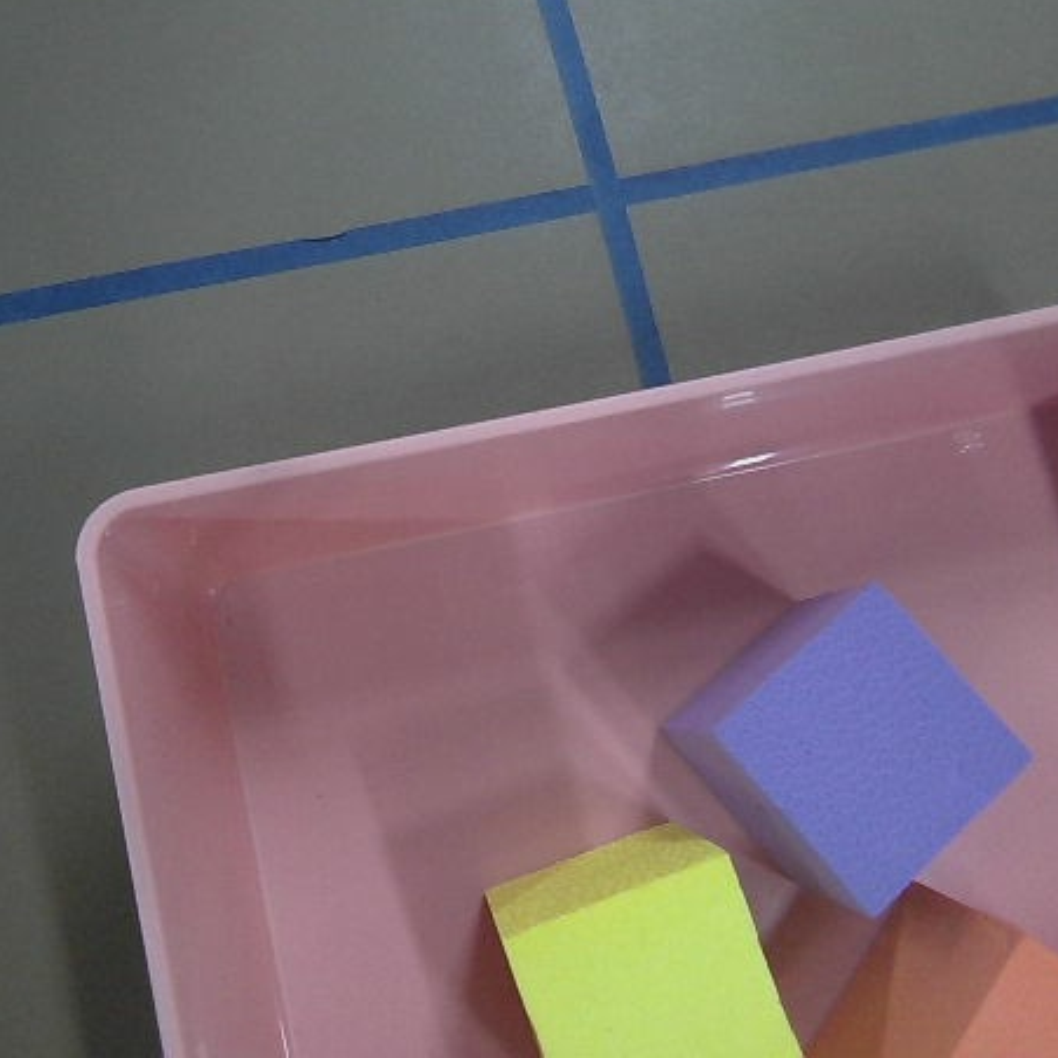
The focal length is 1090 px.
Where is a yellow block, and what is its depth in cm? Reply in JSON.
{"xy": [634, 953], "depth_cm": 27.0}
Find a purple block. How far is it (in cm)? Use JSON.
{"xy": [843, 740], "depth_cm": 28.4}
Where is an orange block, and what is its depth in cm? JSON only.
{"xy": [953, 981], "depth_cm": 28.8}
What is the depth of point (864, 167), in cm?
38.0
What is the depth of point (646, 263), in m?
0.369
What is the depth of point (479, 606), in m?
0.342
